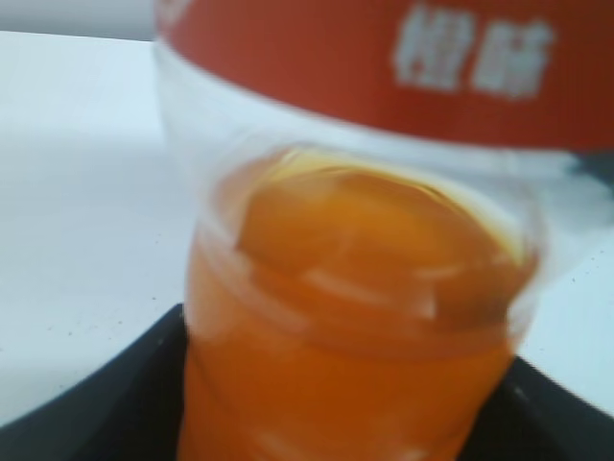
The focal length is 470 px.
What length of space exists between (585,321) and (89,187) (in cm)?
22.5

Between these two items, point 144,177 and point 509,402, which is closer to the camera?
point 509,402

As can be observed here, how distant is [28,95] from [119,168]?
96mm

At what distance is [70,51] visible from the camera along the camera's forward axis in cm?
32.0

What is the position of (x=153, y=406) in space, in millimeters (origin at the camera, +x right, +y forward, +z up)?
(-27, 83, -33)

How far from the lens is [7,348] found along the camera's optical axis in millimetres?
158

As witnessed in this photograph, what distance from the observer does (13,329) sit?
0.537ft

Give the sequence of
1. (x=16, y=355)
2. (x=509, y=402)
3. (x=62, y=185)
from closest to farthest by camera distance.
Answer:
(x=509, y=402) < (x=16, y=355) < (x=62, y=185)

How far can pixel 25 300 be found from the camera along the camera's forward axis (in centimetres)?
17.4

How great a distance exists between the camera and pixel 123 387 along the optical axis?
74 mm

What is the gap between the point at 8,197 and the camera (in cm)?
21.7

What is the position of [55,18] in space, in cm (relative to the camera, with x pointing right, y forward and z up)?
(-15.4, 29.1, 12.0)

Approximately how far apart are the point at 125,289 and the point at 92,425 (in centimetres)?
12.3

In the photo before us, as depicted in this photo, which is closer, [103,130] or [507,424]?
[507,424]

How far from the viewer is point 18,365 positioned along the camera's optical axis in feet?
0.50

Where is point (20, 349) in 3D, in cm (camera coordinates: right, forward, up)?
(-9.5, 15.8, -4.5)

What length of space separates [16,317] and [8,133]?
13.2 cm

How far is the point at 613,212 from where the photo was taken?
233 millimetres

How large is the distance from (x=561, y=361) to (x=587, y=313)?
3.2cm

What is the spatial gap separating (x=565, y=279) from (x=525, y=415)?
0.518 feet

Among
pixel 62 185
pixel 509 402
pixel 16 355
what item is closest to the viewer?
pixel 509 402

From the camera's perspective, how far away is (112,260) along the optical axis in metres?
0.19

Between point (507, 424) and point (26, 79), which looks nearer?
point (507, 424)
